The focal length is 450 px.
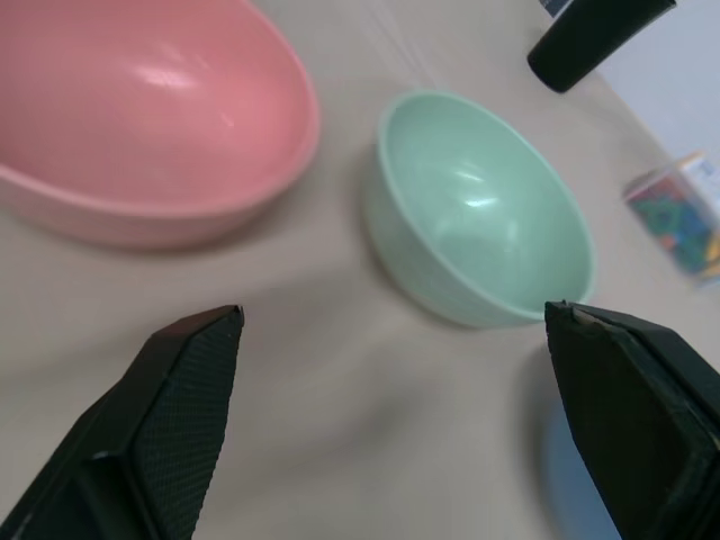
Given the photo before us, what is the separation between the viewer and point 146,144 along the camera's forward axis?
0.197m

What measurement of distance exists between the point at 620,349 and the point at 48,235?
0.576 feet

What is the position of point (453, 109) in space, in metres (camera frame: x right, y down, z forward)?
(0.053, -0.085, 0.236)

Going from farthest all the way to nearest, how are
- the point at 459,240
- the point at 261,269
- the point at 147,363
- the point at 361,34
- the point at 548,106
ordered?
1. the point at 548,106
2. the point at 361,34
3. the point at 459,240
4. the point at 261,269
5. the point at 147,363

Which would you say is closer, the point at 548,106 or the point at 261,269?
the point at 261,269

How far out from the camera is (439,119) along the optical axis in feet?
0.778

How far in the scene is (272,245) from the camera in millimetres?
201

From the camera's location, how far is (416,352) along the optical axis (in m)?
0.214

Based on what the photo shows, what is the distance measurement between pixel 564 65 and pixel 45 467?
51.8 centimetres

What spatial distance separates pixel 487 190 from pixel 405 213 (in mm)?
113

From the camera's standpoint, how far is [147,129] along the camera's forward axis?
20.1 cm

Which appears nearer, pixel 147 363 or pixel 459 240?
pixel 147 363

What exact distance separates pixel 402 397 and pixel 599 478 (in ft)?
0.411

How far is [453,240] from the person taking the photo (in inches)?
9.99

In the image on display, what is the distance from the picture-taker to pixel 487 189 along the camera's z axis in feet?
0.869

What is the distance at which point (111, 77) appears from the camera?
0.670ft

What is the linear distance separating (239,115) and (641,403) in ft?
0.673

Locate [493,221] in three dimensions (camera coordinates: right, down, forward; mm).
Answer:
(85, -30, 270)

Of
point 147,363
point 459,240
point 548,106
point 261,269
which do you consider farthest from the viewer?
point 548,106

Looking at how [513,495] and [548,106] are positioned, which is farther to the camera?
[548,106]

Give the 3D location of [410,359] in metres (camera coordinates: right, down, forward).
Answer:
(0.027, 0.042, 0.211)

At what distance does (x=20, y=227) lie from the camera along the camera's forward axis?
0.500 ft

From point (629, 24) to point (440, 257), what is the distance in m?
0.371
